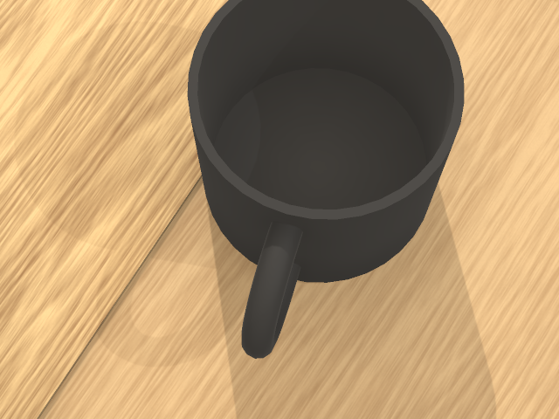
[request] The mug at pixel <320, 137> is how far from the point at <438, 44>, in centimeters?
[reply] 7.5
[request] The mug at pixel <320, 137> is how far from the camera, in centimeters?
[reply] 42.6
[request] Along the viewing direction, how far away is the point at <170, 240>, in centimeters?
[reply] 42.2
[request] Is the point at <316, 193> in front of the point at <451, 41>, as seen from the camera?
[reply] no
[request] Along the viewing direction, how far away is the point at <424, 44>, in centimeters?
[reply] 37.5
[request] Taking depth into account, what's the distance between the point at <451, 41> and the point at <170, 240>, in centimeters?
[reply] 12.6
